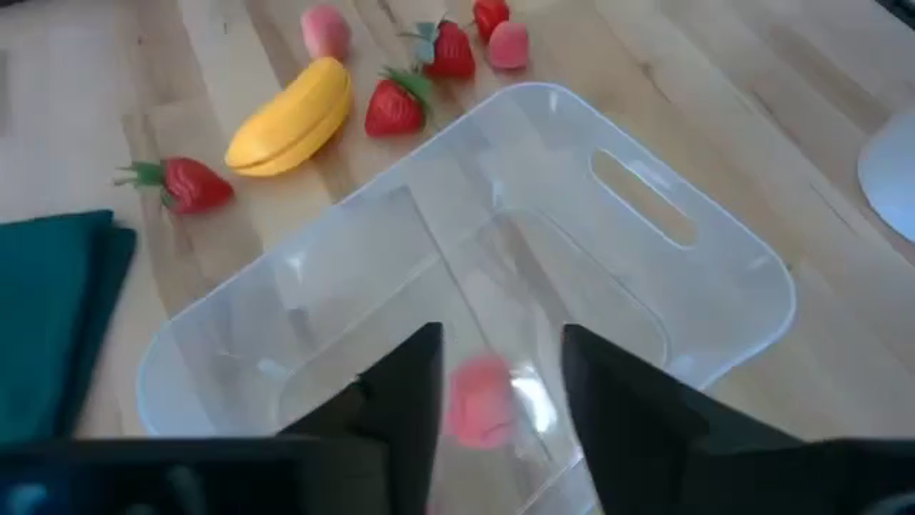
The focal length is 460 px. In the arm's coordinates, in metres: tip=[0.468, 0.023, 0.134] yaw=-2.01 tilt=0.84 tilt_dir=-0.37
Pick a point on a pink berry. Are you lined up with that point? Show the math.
Pink berry: at (479, 401)
Spot straight below the gripper: (505, 424)
Gap right in the picture ≈ -0.011 m
Gap up in the picture ≈ 0.010 m
Picture right, in the arm's axes = (cos(yaw), sin(yaw)) = (cos(-2.01), sin(-2.01)) = (-0.425, -0.905)
Picture up, in the arm's axes = (-sin(yaw), cos(yaw)) = (0.905, -0.425)
Move = gap right × picture right + gap up × picture up = -0.011 × (-0.425, -0.905) + 0.010 × (0.905, -0.425) = (0.014, 0.006) m
Goal = tip + move = (0.468, 0.023) + (0.014, 0.006) = (0.482, 0.029) m
Distance to move = √(0.014² + 0.006²) = 0.015 m
Lined up (within 0.02 m)? 0.015 < 0.02, so yes
